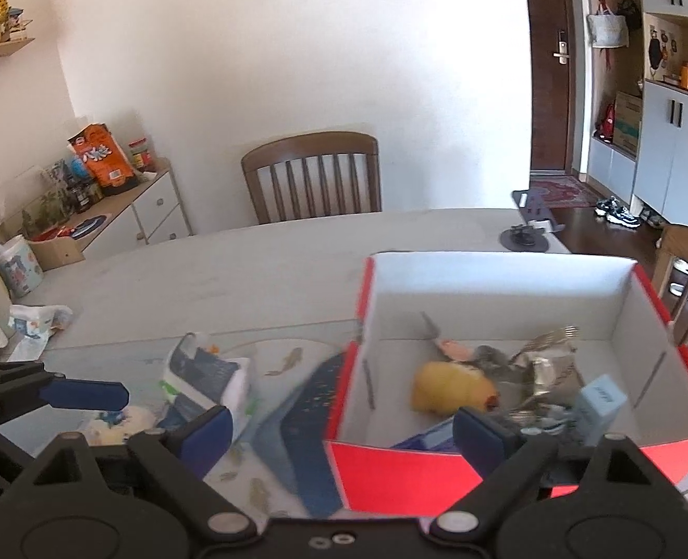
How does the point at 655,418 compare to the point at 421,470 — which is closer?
the point at 421,470

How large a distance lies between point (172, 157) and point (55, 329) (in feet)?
3.001

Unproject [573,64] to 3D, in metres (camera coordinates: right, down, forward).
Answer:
(1.752, -1.731, 2.287)

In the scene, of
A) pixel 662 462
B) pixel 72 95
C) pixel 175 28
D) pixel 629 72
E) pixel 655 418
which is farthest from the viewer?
pixel 629 72

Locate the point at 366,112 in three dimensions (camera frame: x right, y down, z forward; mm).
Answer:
(72, -559, 1208)

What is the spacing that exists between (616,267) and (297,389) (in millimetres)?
353

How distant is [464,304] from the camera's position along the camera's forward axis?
1.254ft

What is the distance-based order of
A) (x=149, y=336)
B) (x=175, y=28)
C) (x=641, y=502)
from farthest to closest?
1. (x=175, y=28)
2. (x=149, y=336)
3. (x=641, y=502)

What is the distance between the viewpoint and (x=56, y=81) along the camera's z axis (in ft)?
3.269

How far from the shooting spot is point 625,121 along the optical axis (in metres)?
1.952

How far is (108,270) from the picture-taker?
703mm

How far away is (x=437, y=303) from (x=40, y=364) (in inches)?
13.99

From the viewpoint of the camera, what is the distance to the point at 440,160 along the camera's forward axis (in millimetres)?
1291

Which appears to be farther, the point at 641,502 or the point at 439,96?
the point at 439,96

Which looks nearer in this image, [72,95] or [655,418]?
[655,418]

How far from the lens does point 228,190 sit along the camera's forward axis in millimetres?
1360

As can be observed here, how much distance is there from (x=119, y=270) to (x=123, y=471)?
73.6cm

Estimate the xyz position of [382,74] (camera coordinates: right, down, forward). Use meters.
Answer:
(0.123, -0.669, 1.133)

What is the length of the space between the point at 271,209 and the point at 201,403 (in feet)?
3.576

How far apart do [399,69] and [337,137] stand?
0.312 meters

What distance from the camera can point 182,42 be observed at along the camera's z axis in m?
1.041

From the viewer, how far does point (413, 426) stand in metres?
0.326

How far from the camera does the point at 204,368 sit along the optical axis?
33.8cm
